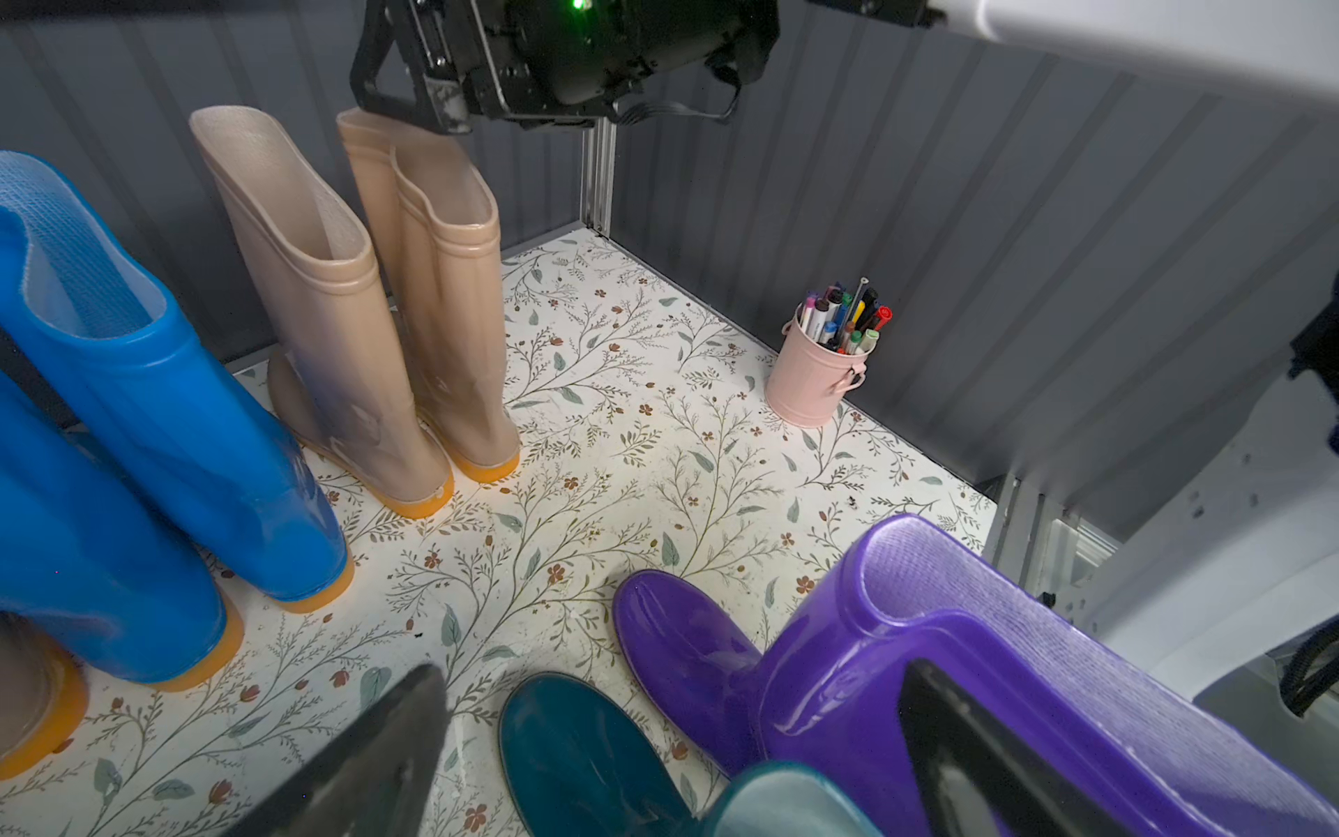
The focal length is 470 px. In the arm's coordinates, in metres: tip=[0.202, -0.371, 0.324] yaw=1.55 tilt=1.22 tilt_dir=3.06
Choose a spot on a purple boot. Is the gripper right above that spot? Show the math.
Purple boot: pixel (802, 702)
Where the gripper would land: (596, 811)
Offset right in the picture ≈ 0.085 m
Offset up in the picture ≈ 0.030 m
Picture right, in the arm's axes = (cos(yaw), sin(yaw)) = (cos(1.55), sin(1.55)) = (0.021, 1.000)
Picture up, in the arm's axes = (-sin(yaw), cos(yaw)) = (-1.000, 0.021)
Move = offset right · picture right + offset up · picture up = 0.085 · (0.021, 1.000) + 0.030 · (-1.000, 0.021) = (-0.028, 0.086) m
New position = tip + move = (0.202, -0.371) + (-0.028, 0.086) = (0.174, -0.285) m
Length of the move = √((-0.028)² + 0.086²) = 0.090 m
Lined up (within 0.02 m)? 0.090 ≥ 0.02, so no
